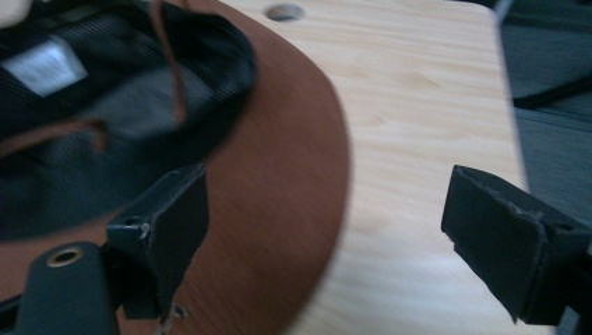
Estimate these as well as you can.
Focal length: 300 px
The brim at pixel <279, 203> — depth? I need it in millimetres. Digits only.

213

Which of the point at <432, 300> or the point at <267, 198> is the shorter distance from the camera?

point at <432, 300>

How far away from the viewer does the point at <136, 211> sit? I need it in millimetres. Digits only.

69

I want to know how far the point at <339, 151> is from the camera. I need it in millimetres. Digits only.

242

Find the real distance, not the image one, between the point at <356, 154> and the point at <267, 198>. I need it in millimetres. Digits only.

83

